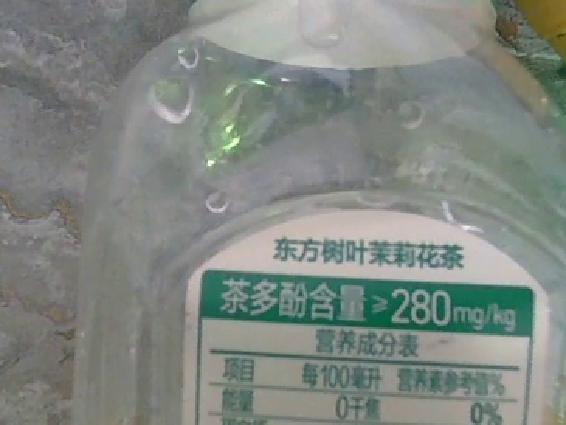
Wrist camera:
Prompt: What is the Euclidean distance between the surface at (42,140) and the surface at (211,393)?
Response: 0.068 m

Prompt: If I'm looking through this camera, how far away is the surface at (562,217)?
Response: The camera is 0.060 m from the surface at (562,217).

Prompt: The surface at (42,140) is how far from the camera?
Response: It's 0.107 m away.

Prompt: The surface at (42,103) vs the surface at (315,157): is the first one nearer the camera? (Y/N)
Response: N

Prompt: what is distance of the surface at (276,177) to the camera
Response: I'd estimate 0.065 m.

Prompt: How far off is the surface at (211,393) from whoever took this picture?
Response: The surface at (211,393) sits about 0.057 m away.

